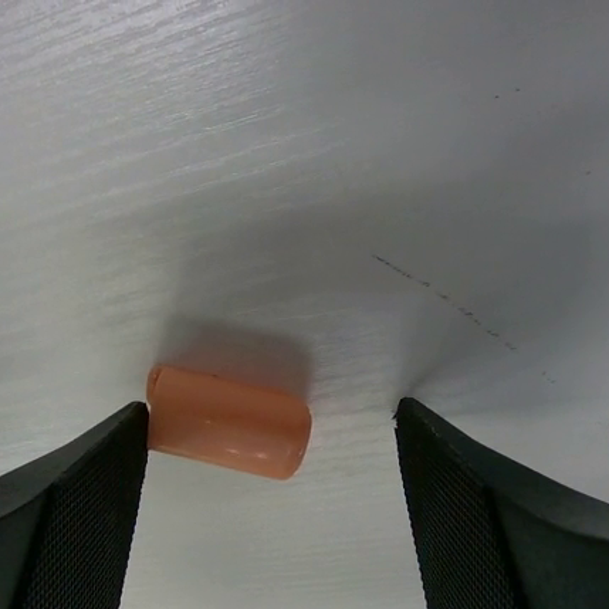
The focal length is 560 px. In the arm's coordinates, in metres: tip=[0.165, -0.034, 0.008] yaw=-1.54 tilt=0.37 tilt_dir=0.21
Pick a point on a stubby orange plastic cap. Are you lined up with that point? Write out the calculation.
Stubby orange plastic cap: pixel (212, 419)
Spot straight below the gripper: (268, 412)
Gap right in the image ≈ -0.014 m
Gap up in the image ≈ 0.002 m
Image right, in the arm's axes = (cos(yaw), sin(yaw)) = (cos(-1.54), sin(-1.54)) = (0.031, -1.000)
Image up, in the arm's axes = (-sin(yaw), cos(yaw)) = (1.000, 0.031)
Move = gap right × image right + gap up × image up = -0.014 × (0.031, -1.000) + 0.002 × (1.000, 0.031) = (0.002, 0.014) m
New position = tip + move = (0.165, -0.034) + (0.002, 0.014) = (0.167, -0.020) m
Distance to move = √(0.002² + 0.014²) = 0.014 m
Lined up (within 0.02 m)? 0.014 < 0.02, so yes
